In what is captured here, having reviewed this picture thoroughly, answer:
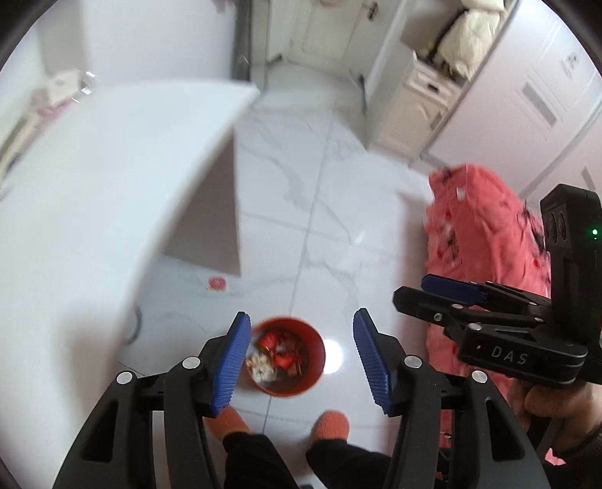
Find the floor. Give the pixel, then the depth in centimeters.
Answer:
(294,211), 111.7 centimeters

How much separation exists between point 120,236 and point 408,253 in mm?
1227

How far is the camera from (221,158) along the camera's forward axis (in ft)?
1.32

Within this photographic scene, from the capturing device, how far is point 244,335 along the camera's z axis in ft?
0.35

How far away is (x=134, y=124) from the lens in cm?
21.8

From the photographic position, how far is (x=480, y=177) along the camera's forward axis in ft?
2.66

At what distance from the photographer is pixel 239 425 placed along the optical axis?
0.59 m

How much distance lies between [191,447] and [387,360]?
7.2 centimetres

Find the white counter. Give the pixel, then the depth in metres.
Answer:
(107,181), 0.172 metres

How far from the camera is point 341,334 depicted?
0.88 m

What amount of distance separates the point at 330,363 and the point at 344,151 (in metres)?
1.25

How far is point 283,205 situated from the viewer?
112.5 centimetres

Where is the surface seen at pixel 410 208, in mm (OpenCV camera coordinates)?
(667, -228, 1330)

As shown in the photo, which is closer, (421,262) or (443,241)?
(443,241)

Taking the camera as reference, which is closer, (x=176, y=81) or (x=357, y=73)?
(x=176, y=81)

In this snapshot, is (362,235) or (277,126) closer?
(362,235)

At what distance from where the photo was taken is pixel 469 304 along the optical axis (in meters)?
0.16

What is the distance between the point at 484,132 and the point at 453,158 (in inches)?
13.11

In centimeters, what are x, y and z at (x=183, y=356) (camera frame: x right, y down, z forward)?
(-42.5, 39.6, 71.2)
